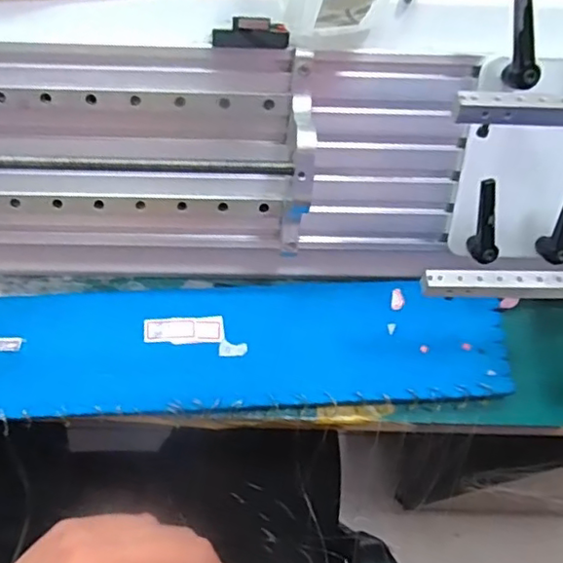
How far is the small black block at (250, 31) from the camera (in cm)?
32.5
